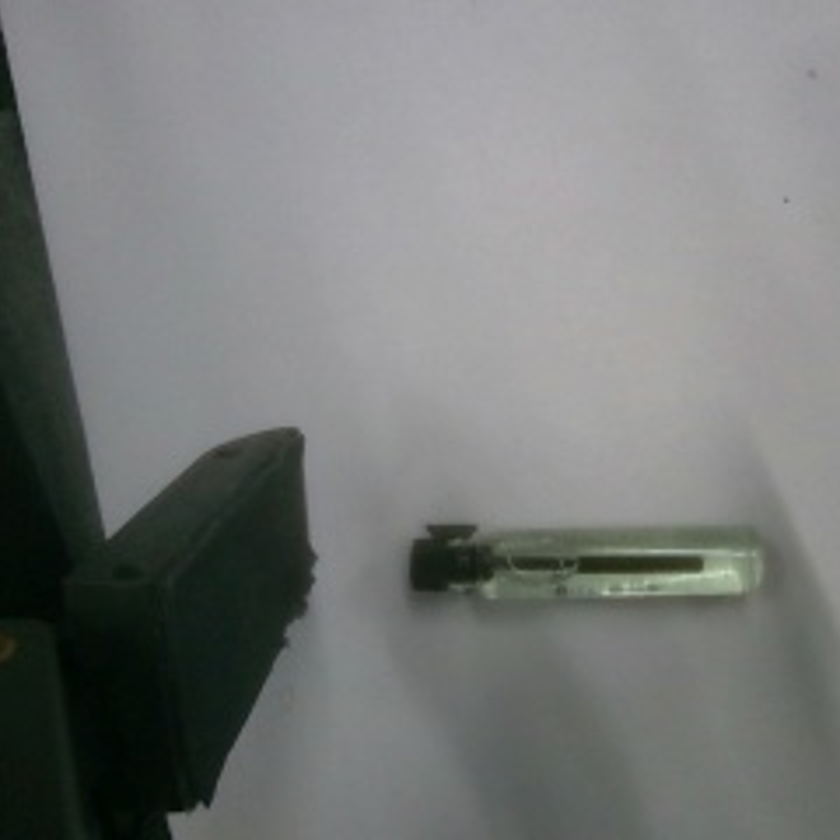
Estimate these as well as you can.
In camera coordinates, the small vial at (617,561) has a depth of 11.4 cm.
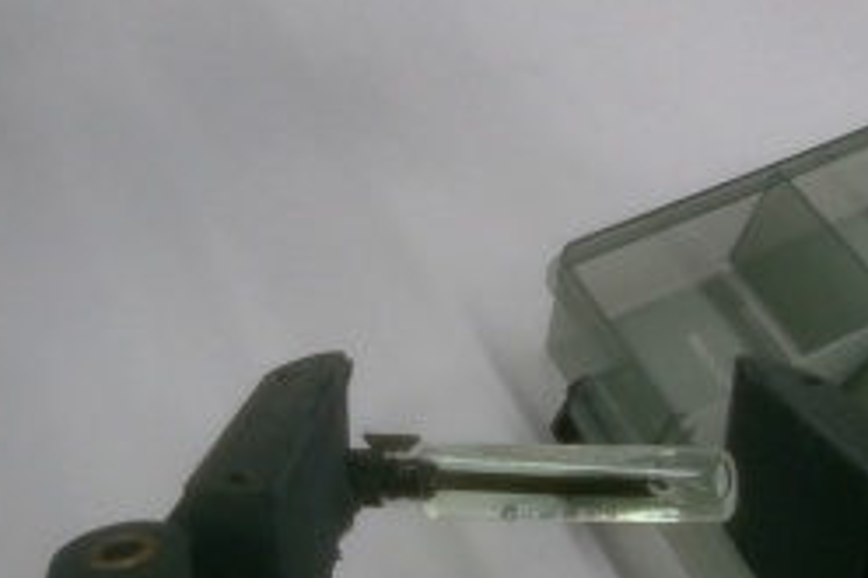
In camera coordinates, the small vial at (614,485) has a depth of 8.8 cm.
